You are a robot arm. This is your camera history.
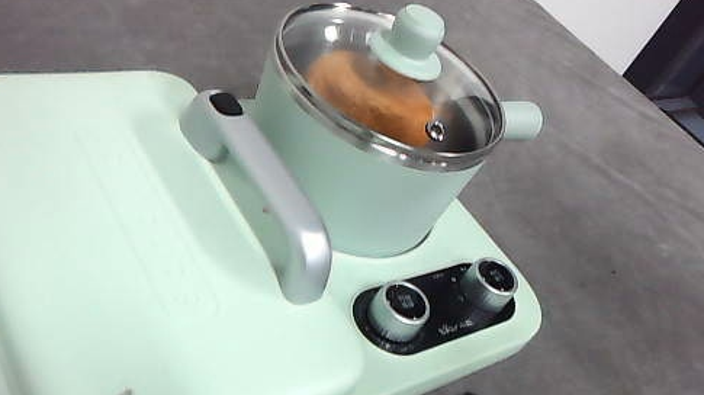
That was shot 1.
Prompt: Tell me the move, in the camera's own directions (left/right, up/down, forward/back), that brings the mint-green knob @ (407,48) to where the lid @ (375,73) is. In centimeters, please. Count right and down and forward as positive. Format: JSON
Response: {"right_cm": -1.8, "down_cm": 1.1, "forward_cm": 1.3}

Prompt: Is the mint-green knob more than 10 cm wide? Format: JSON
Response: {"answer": false}

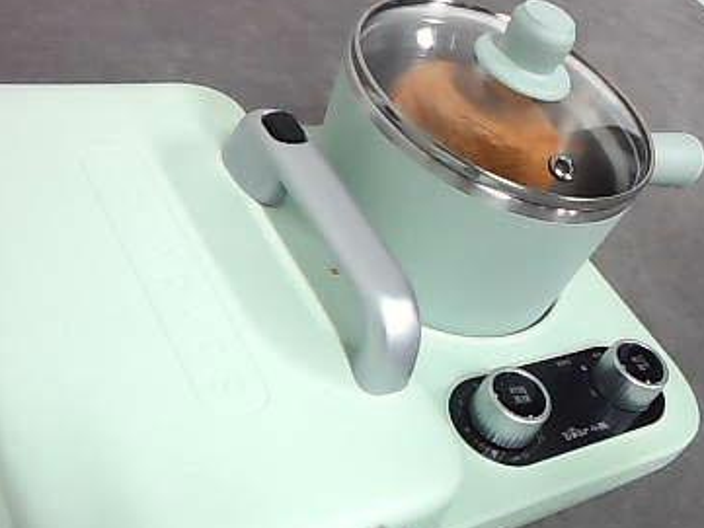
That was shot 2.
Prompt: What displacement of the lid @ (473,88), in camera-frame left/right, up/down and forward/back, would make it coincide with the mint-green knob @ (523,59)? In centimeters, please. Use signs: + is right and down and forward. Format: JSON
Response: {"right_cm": 2.1, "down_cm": -0.7, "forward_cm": -2.1}

